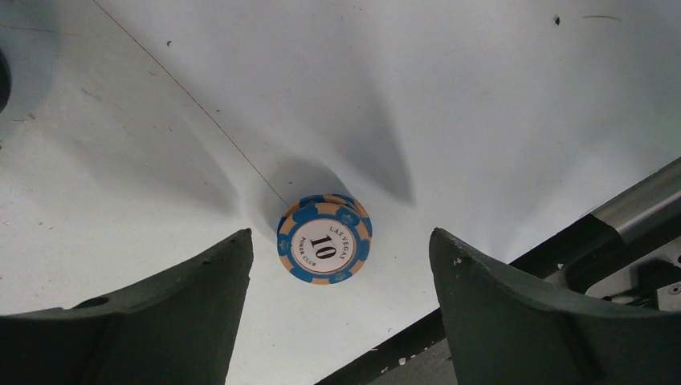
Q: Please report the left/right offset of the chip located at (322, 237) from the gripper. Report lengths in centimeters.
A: left: 0.7 cm
